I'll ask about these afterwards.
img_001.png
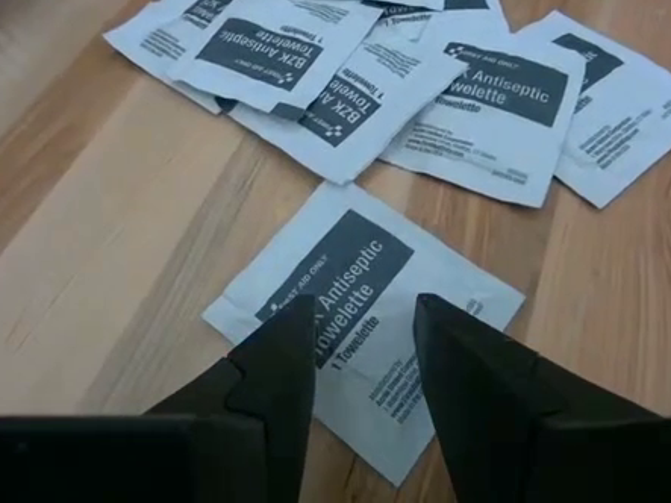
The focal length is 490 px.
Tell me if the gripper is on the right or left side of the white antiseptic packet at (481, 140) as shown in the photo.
Left
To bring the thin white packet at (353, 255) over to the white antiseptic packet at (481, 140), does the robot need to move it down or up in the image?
Up
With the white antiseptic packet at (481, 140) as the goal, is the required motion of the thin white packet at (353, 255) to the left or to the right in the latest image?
Right
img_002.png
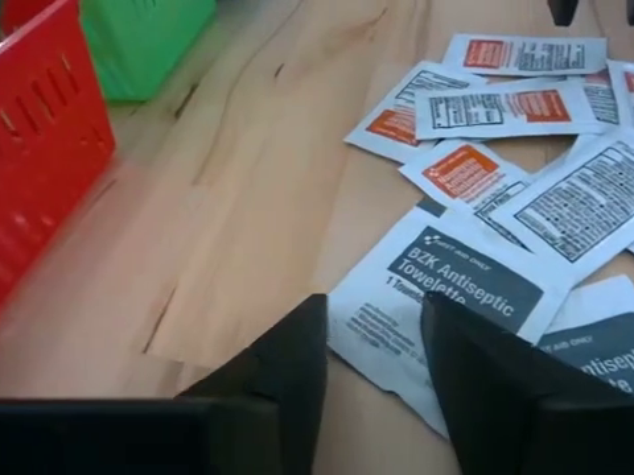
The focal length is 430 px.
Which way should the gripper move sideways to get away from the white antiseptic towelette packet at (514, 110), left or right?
Left
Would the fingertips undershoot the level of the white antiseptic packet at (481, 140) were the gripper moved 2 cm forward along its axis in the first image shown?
Yep
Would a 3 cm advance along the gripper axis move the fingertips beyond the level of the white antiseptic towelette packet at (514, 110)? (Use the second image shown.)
Nope
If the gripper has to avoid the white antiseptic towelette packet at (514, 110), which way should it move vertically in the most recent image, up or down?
Down
